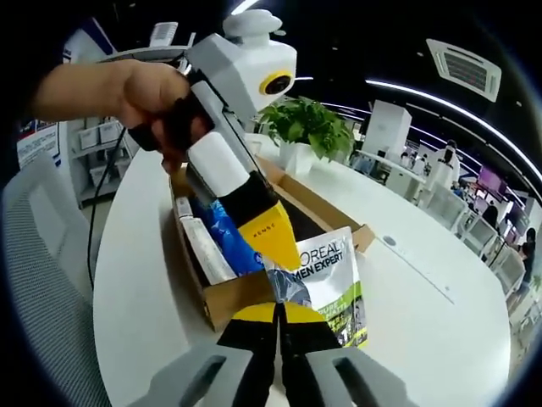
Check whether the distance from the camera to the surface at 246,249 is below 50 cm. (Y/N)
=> Y
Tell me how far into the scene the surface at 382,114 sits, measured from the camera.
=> I'd say 404.3 cm.
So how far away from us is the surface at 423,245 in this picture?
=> About 41.5 cm.
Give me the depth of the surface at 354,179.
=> It's 84.5 cm away.
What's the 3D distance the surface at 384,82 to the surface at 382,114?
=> Around 157.0 cm.
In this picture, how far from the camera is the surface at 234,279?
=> It's roughly 12.7 cm from the lens.
